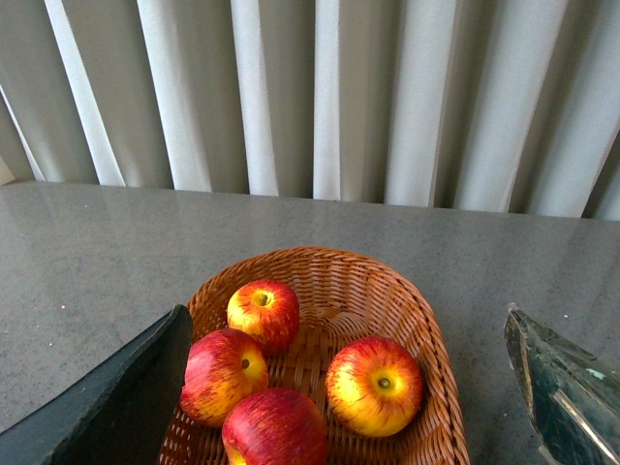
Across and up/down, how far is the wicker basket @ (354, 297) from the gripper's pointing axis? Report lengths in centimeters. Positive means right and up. [4.2, -20.3]
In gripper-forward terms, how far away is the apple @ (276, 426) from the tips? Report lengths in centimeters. 6.7
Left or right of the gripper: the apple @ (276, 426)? left
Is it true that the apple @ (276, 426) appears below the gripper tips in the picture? yes
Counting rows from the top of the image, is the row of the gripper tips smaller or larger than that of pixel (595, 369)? smaller
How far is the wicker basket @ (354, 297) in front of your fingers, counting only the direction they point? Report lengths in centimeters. 26.1
